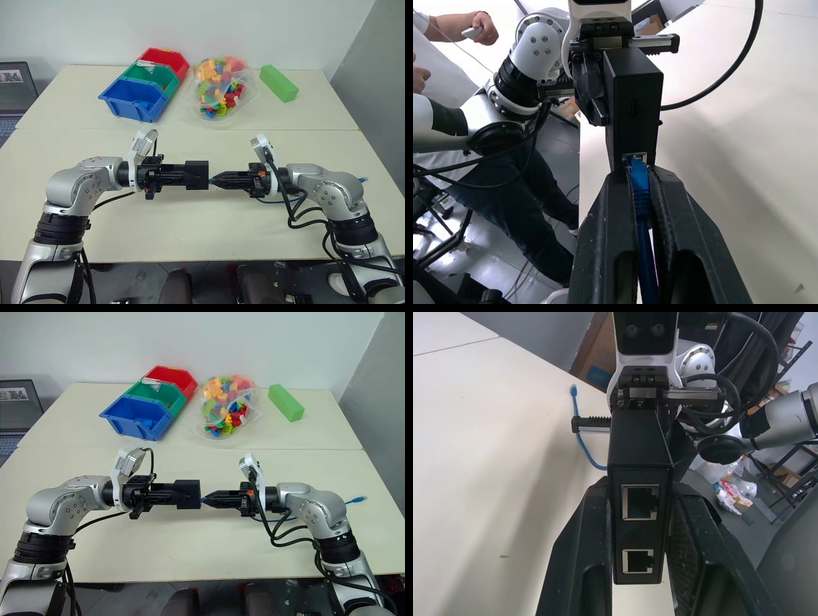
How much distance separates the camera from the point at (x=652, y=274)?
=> ~6.9 centimeters.
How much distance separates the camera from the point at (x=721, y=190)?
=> ~21.8 centimeters.
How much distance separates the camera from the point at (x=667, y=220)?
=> ~6.5 centimeters.
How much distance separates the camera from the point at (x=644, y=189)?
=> ~8.4 centimeters.
